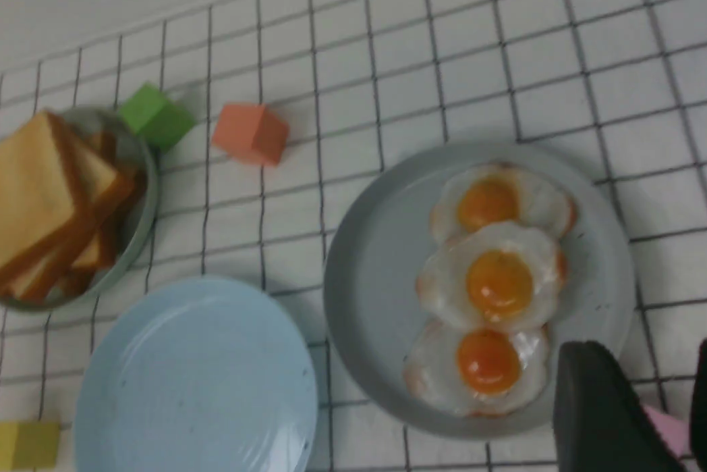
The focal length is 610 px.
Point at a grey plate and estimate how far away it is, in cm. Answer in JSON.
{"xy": [384, 244], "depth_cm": 39.7}
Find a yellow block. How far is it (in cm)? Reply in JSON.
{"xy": [18, 447], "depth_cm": 41.7}
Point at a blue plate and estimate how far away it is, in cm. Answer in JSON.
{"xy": [198, 398], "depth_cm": 41.3}
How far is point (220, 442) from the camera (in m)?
0.40
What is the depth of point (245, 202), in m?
0.45
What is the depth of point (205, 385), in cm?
41.4
